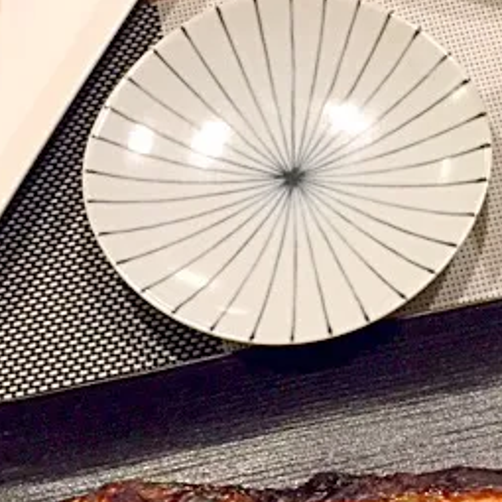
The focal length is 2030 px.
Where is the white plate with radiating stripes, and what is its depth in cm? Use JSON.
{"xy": [288, 168], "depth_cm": 57.2}
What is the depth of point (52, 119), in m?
0.584
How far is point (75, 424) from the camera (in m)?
0.528
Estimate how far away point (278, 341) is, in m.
0.534
